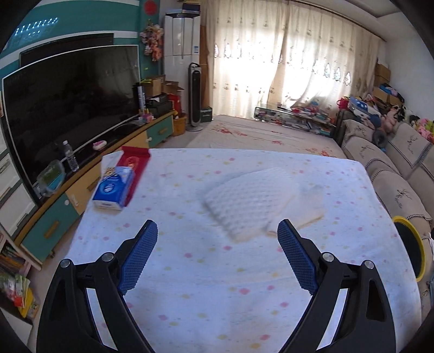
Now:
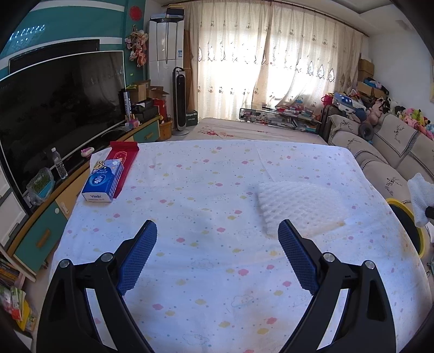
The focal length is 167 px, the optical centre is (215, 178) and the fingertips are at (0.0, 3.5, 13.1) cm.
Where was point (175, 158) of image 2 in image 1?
[187, 168]
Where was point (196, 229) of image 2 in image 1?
[203, 245]
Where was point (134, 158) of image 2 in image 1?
[146, 165]
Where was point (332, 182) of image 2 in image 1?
[341, 200]
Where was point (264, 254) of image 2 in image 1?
[266, 274]
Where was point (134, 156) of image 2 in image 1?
[145, 163]
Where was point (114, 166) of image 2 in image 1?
[125, 174]
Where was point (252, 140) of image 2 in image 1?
[265, 152]
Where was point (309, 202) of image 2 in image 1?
[318, 222]
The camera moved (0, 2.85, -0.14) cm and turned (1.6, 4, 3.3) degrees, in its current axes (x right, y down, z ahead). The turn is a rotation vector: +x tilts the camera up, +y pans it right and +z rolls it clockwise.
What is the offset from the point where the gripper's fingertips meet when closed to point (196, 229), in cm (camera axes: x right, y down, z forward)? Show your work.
Same point in image 1: (203, 245)
Lens distortion: too large to triangulate
Estimated depth ≈ 19.1 cm
Right of the camera = (x - centre x) * depth / focal length = (196 - 215) * 19.1 / 167 = -2.2 cm
Down from the camera = (y - centre y) * depth / focal length = (229 - 178) * 19.1 / 167 = 5.8 cm
Offset = (right, down, depth) - fingertips = (-2.2, 5.8, 19.1) - (0.0, 3.5, 13.1) = (-2.2, 2.3, 6.0) cm
Between the fingers? no
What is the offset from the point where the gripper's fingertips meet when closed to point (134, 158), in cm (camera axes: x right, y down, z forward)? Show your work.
Same point in image 1: (146, 165)
Lens distortion: small
Corrected for the turn = (146, 165) rotated by (-1.6, -4, -3.3) degrees = (132, 174)
Shift in y = 174 - 158 = 16 px
Pixels from centre = 174 - 178 = -4 px
Depth = (focal length * move down - pixels from centre * move ahead) / shift = (167 * 2.85 - (-4) * (-0.14)) / 16 = (475.95 - 0.56) / 16 = 475.39 / 16 = 29.7 cm
Right of the camera ≈ -15.7 cm
Down from the camera ≈ -4.0 cm
Offset = (right, down, depth) - fingertips = (-15.7, -4.0, 29.7) - (0.0, 3.5, 13.1) = (-15.7, -7.5, 16.6) cm
Between the fingers? no
